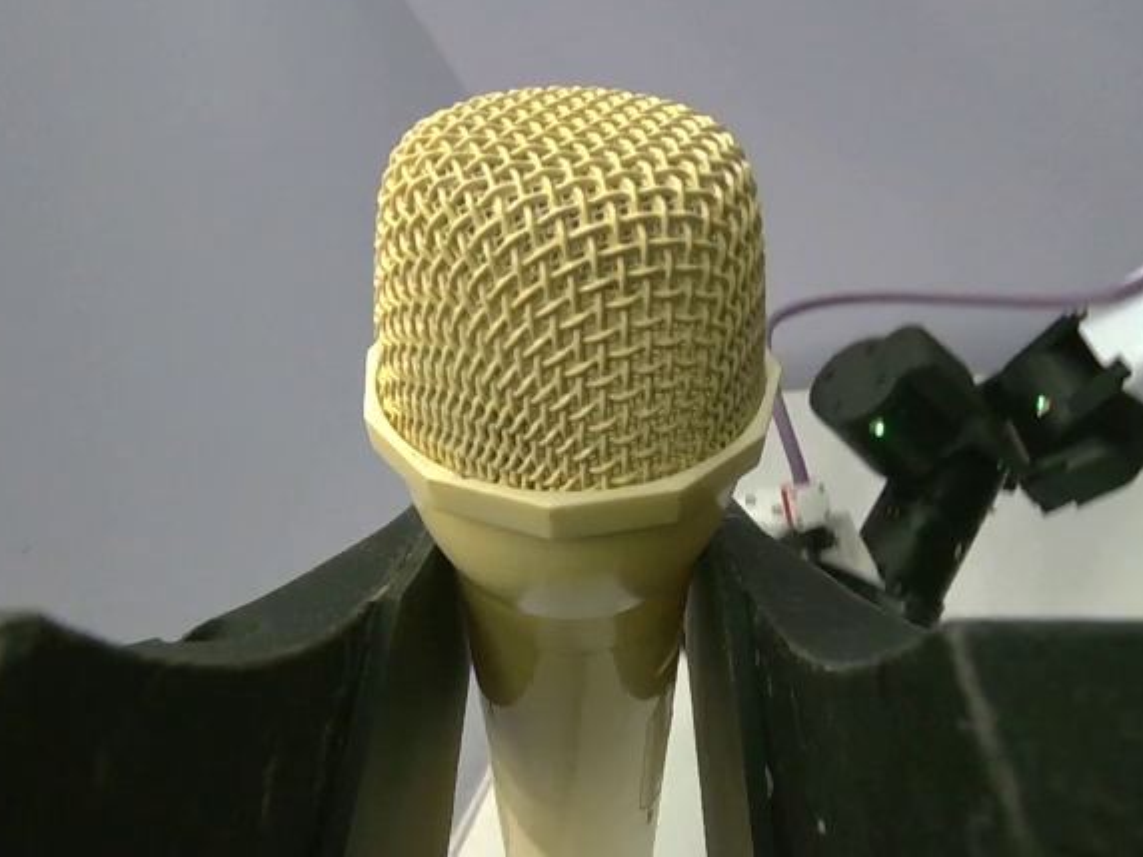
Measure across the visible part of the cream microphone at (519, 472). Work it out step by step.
Actual size ≈ 4.0 cm
Edges: (398, 472), (744, 472)
Apparent size = 744 - 398 = 346 px
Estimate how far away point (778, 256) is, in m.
0.917
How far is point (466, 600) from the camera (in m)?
0.107
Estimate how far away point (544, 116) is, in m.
0.087
